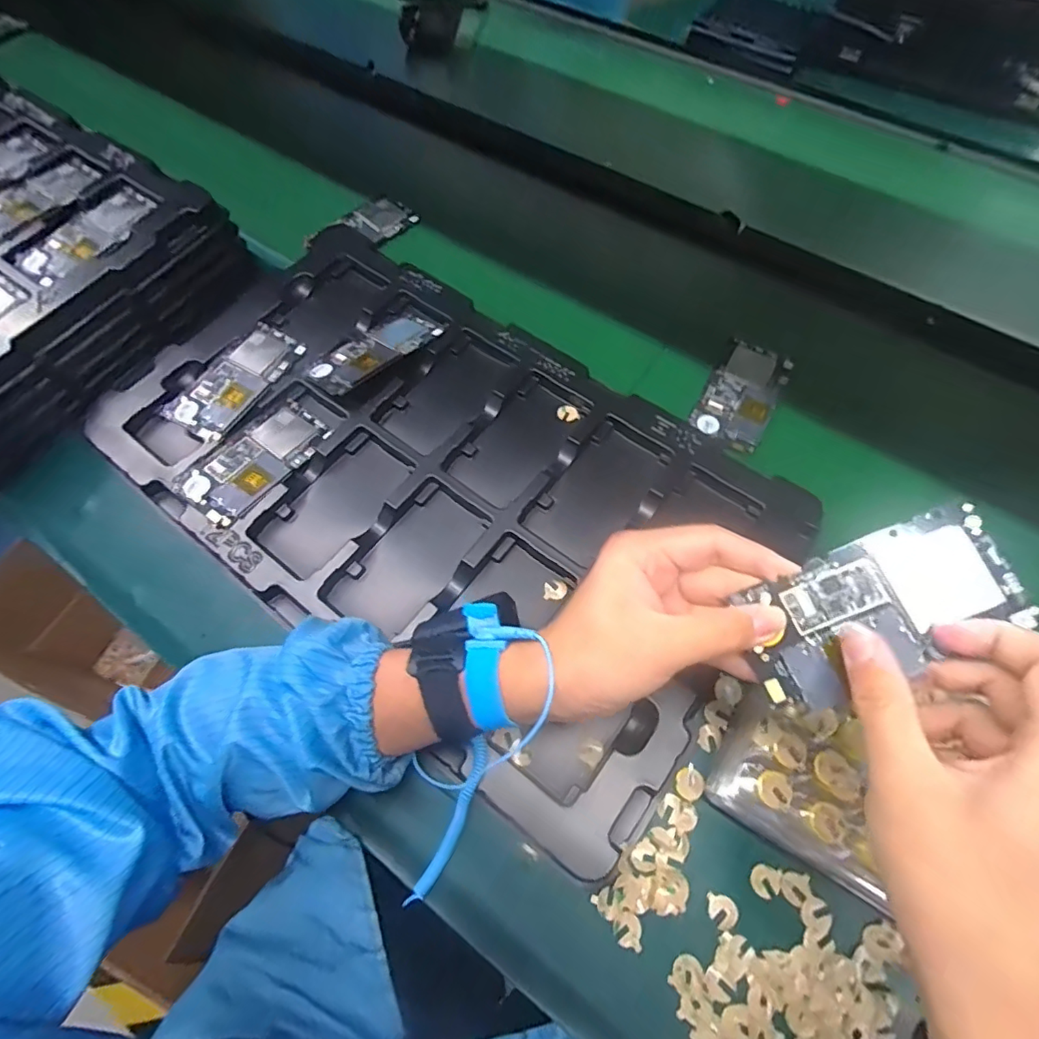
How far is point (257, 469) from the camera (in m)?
0.450
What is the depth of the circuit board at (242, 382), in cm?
48.8
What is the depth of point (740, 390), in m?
0.504
